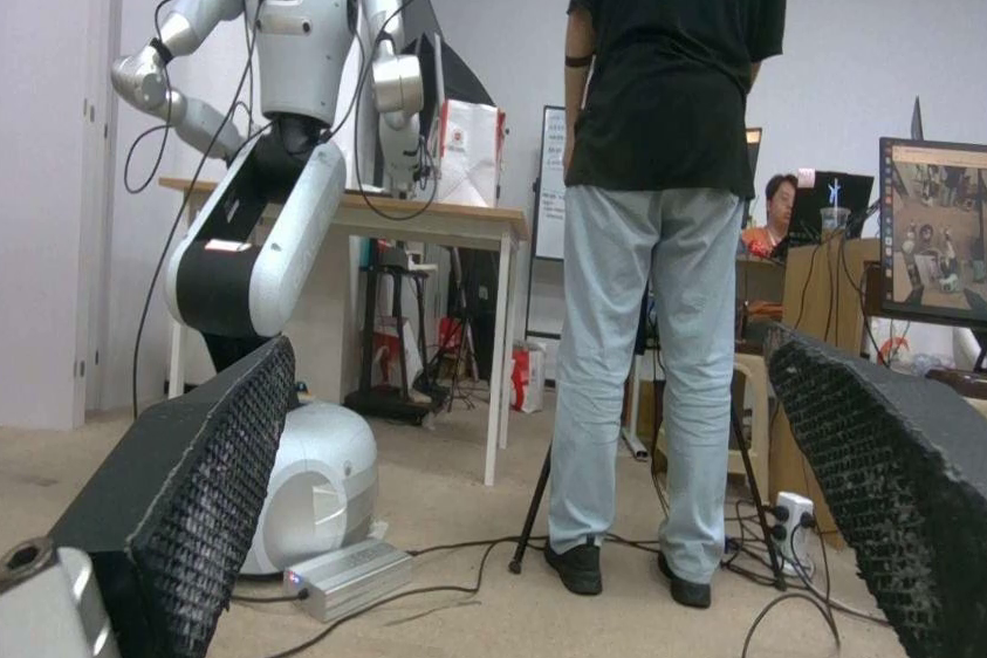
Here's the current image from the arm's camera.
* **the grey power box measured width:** 11.5 centimetres
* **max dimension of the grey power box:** 21.9 centimetres
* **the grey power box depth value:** 103.8 centimetres
